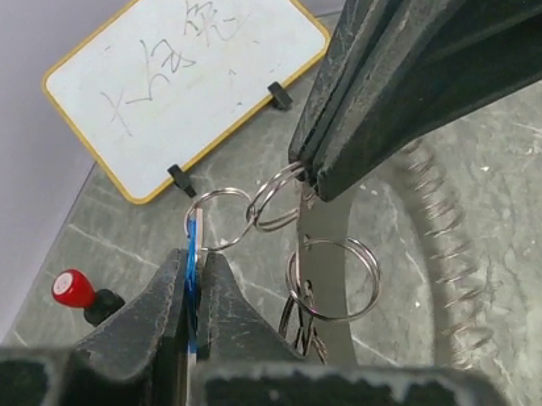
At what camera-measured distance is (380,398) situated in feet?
0.11

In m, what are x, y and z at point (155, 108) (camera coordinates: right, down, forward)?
(-0.135, -0.111, 0.594)

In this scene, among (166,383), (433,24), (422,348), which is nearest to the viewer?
(166,383)

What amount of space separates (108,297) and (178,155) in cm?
17.6

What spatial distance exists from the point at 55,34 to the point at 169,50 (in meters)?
0.19

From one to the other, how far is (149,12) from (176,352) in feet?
1.95

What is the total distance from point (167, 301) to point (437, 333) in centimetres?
33.1

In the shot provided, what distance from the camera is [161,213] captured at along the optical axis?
0.59 metres

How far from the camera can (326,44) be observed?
1.959 ft

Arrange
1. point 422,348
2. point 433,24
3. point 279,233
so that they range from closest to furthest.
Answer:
point 433,24 → point 422,348 → point 279,233

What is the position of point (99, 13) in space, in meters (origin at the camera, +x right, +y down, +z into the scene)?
(-0.251, -0.277, 0.732)

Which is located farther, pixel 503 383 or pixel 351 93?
pixel 503 383

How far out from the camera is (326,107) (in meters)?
0.12

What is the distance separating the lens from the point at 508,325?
375mm

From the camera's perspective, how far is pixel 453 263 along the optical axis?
1.369 feet

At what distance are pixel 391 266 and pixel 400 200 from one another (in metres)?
0.07

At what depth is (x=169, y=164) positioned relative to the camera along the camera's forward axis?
1.910ft

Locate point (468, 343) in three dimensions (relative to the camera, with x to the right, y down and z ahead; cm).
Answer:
(14.0, 10.0, 37.9)

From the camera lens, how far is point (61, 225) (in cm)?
68.9

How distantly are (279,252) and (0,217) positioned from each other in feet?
1.20

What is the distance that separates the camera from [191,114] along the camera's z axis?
59.1cm

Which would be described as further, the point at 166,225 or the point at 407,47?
the point at 166,225

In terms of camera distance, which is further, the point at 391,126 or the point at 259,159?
the point at 259,159
